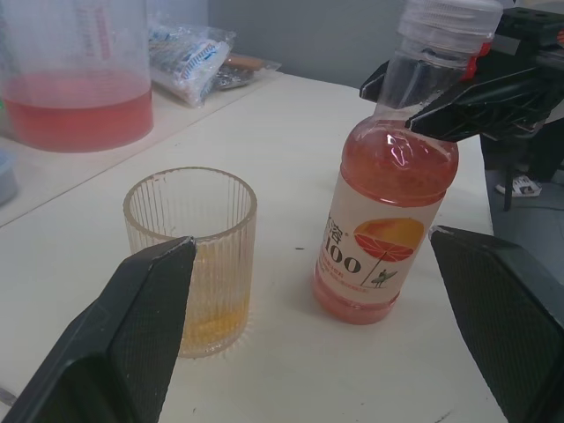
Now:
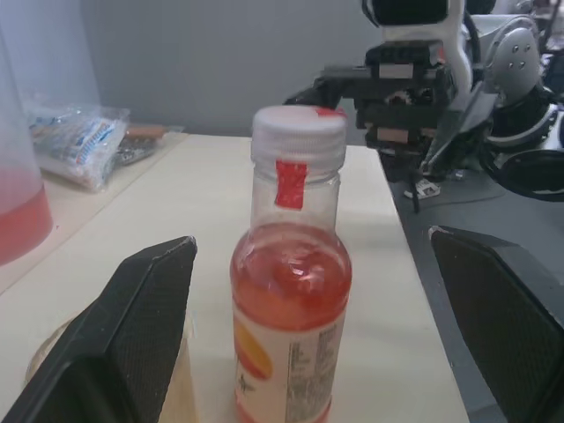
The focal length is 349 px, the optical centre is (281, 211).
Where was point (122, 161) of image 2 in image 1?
[220, 86]
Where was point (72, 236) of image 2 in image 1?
[167, 138]
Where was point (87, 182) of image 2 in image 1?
[187, 96]
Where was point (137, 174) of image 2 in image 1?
[230, 99]
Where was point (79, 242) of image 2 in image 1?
[172, 144]
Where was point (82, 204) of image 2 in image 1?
[179, 115]
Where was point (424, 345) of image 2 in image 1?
hidden
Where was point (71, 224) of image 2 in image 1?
[168, 129]
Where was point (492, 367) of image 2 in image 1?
on the gripper
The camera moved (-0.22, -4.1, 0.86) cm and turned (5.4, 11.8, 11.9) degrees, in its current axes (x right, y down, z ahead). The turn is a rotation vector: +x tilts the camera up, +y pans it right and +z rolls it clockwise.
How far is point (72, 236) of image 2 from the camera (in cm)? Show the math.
Same point in image 1: (167, 138)
Lens distortion: small
With the camera's turn undone = (167, 138) rotated by (-5.4, -11.8, -11.9) degrees = (72, 201)
Shift in y = 201 - 236 = -35 px
Pixels from centre = 201 - 211 = -10 px
Depth = (focal length · move down - pixels from centre · move ahead) / shift = (349 · (-4.1) - (-10) · 0.86) / (-35) = (-1430.9 - (-8.6)) / (-35) = -1422.3 / (-35) = 40.6 cm
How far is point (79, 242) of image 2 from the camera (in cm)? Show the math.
Same point in image 1: (172, 144)
Lens distortion: small
With the camera's turn undone = (172, 144) rotated by (-5.4, -11.8, -11.9) degrees = (79, 206)
Shift in y = 206 - 242 = -36 px
Pixels from centre = 206 - 211 = -5 px
Depth = (focal length · move down - pixels from centre · move ahead) / shift = (349 · (-4.1) - (-5) · 0.86) / (-36) = (-1430.9 - (-4.3)) / (-36) = -1426.6 / (-36) = 39.6 cm
